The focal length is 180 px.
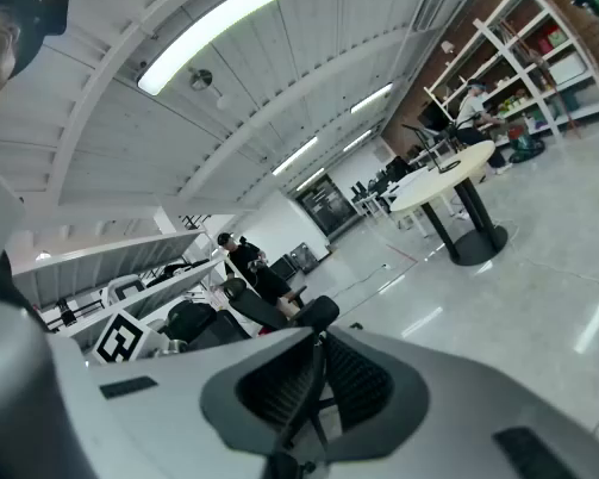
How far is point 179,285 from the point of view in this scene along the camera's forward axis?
153.5 cm

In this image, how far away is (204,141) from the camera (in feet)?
6.97

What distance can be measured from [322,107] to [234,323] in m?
3.92

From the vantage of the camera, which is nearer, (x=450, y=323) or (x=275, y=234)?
(x=450, y=323)

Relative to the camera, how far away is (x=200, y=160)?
2402 mm

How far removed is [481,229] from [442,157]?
4330 mm

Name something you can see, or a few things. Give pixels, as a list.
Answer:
- table [449,175]
- lamp [429,150]

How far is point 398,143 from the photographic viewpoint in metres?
5.18

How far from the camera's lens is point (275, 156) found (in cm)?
388.2

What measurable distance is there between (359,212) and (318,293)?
3069mm

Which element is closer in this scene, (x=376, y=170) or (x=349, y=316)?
(x=349, y=316)

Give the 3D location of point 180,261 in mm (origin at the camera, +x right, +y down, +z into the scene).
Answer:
(-1579, 286, 2181)

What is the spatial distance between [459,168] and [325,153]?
4.89m

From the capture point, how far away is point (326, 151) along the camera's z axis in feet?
17.01

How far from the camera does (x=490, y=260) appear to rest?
0.89 m

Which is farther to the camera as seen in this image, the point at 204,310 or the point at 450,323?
the point at 204,310

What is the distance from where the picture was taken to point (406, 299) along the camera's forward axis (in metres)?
1.37

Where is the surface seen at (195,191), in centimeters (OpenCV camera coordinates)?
(-164.3, -74.8, 262.6)
